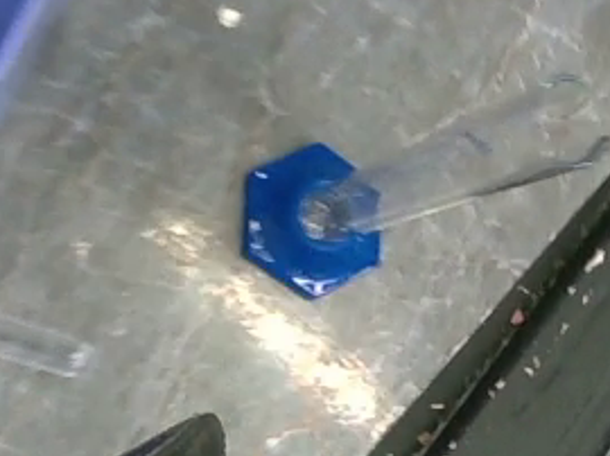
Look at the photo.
Q1. Tell me the distance from the viewpoint to the spot at pixel <263, 328>.
A1. The estimated depth of the spot at pixel <263, 328> from the camera is 326 mm.

Q2. At what distance from the camera does the spot at pixel <448, 39> appear?
A2. The spot at pixel <448, 39> appears at a camera distance of 365 mm.

Q3. the depth at the spot at pixel <62, 353>?
A3. The camera sees the spot at pixel <62, 353> at a depth of 304 mm.

Q4. The spot at pixel <462, 222> — depth?
A4. The camera is separated from the spot at pixel <462, 222> by 357 mm.

Q5. What's the depth of the spot at pixel <245, 292> in this frame?
A5. The distance from the camera to the spot at pixel <245, 292> is 326 mm.

Q6. How far from the camera would you say the spot at pixel <93, 57> is?
A6. The spot at pixel <93, 57> is at a depth of 321 mm.

